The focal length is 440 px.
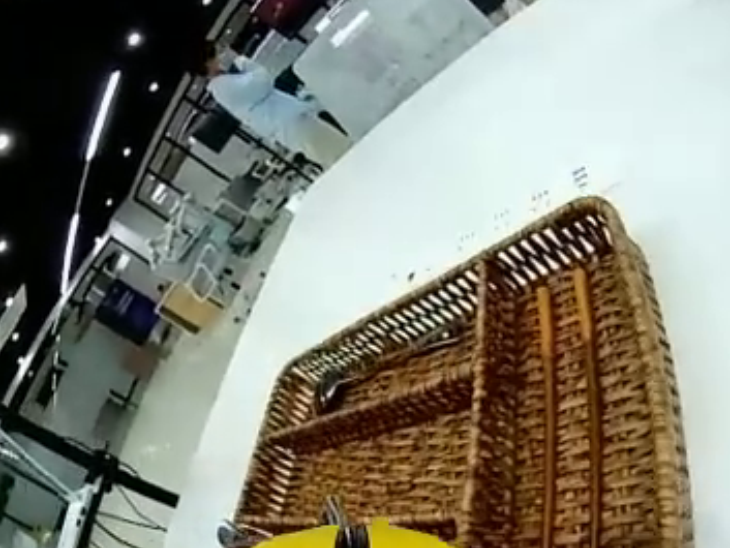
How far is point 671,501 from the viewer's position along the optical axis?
10.6 centimetres

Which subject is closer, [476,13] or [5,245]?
[476,13]

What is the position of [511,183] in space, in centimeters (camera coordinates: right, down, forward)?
(14.2, -9.1, 40.2)

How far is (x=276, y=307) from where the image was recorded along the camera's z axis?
77.5 centimetres

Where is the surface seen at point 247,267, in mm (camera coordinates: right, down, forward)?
(-1321, -87, 4799)

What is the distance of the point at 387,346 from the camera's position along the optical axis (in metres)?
0.379

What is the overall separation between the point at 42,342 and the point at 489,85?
6542 millimetres

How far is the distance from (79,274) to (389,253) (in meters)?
6.370

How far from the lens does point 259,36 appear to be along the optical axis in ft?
14.947

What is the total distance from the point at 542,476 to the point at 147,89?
19.744 ft

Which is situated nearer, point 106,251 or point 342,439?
point 342,439

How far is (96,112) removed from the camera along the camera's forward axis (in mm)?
4101

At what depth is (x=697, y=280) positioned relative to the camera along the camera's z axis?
193 millimetres

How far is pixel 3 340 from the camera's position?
3.888 metres

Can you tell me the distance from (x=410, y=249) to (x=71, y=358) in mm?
6387

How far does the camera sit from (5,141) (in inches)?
116.76

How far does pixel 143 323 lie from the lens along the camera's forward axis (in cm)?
567.1

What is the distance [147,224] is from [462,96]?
245.80 inches

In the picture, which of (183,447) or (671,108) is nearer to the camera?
(671,108)

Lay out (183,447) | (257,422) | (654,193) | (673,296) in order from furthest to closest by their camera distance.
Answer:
(183,447) > (257,422) > (654,193) > (673,296)

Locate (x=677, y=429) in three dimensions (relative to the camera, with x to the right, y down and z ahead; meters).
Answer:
(0.124, 0.056, 0.131)

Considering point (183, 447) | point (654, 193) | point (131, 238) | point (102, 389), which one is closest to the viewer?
point (654, 193)

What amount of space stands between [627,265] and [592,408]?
76mm
